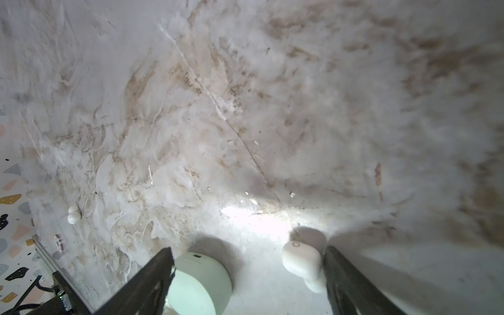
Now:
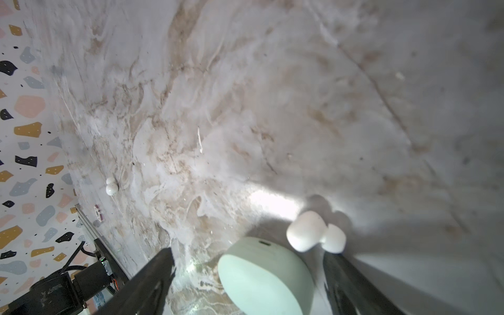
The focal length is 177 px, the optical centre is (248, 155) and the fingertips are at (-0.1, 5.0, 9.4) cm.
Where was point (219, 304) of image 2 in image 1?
out of view
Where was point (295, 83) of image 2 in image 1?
[207, 140]
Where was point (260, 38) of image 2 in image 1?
[184, 108]
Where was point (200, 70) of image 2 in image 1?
[149, 122]
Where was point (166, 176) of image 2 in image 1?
[125, 204]
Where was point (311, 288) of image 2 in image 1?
[229, 290]
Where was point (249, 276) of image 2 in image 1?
[181, 283]
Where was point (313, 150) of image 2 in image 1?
[221, 184]
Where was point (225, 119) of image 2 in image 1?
[167, 160]
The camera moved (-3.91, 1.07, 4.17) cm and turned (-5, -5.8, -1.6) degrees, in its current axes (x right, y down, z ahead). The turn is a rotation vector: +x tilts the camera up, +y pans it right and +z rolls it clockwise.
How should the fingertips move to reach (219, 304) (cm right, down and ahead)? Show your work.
Match in image 1: out of view, so can't triangulate
Depth ≈ 17.8 cm
Right of the camera ≈ -2.9 cm
Down from the camera ≈ 14.1 cm
Offset = (right, down, depth) − fingertips = (-2.9, 14.1, 17.8) − (-0.1, 5.0, 9.4) = (-2.8, 9.1, 8.4) cm
Would the fingertips close on that exact spot? no
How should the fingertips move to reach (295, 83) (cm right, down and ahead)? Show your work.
Match in image 1: (207, 140)
Lens distortion: small
With the camera's turn undone = (207, 140) rotated by (5, 5.8, 1.6) degrees = (226, 124)
Disparity in x = 226 − 295 = -69 px
Pixels from centre = 226 − 248 = -22 px
Depth = (focal length × move right − pixels from centre × move ahead) / disparity = (177 × (-3.91) − (-22) × 4.17) / (-69) = (-692.07 − (-91.74)) / (-69) = -600.33 / (-69) = 8.7 cm
Right of the camera ≈ 2.3 cm
Down from the camera ≈ -3.3 cm
Offset = (right, down, depth) − fingertips = (2.3, -3.3, 8.7) − (-0.1, 5.0, 9.4) = (2.4, -8.3, -0.7) cm
Would the fingertips close on that exact spot? no
